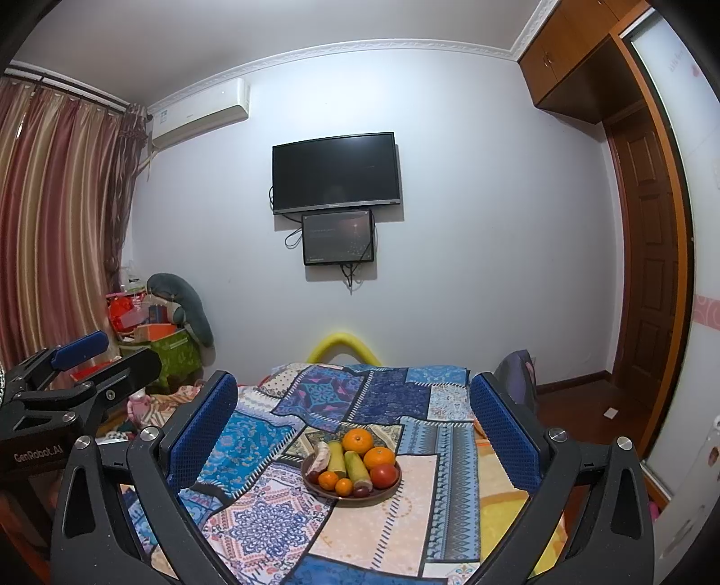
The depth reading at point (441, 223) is 1.48 metres.
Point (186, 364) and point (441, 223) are 1.80 metres apart.
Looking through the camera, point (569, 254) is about 1.40 metres away.
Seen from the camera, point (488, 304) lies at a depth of 1.52 metres.
